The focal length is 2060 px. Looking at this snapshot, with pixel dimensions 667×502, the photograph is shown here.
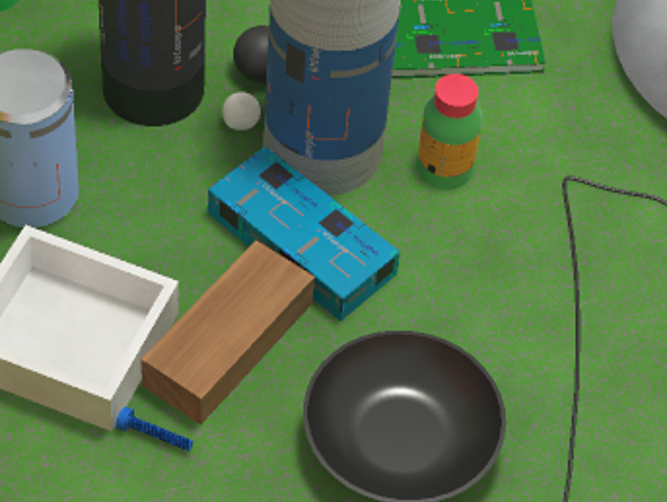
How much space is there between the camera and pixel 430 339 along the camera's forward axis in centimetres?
137.8

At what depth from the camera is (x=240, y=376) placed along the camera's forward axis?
1378 mm

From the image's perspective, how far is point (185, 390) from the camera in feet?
4.403

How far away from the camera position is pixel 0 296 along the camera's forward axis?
1.387m

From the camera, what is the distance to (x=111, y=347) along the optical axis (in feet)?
4.564

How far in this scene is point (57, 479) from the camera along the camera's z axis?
133.2 cm

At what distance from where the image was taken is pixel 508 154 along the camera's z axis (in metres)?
1.516

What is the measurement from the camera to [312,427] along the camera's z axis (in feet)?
4.386

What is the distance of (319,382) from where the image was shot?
4.452 ft
